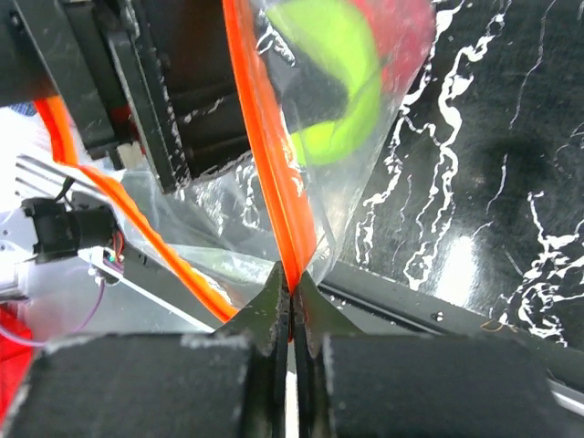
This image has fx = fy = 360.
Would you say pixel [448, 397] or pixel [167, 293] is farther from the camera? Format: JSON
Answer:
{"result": "pixel [167, 293]"}
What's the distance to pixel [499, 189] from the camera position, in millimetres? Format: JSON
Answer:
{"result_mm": 320}
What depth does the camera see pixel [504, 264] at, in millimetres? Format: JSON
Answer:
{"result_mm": 326}
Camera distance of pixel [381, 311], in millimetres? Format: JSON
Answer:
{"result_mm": 393}
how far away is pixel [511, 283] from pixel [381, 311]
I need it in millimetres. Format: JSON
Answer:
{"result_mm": 131}
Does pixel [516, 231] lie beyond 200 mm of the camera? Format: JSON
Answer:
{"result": true}
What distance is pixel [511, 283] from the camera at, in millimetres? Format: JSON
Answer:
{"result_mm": 325}
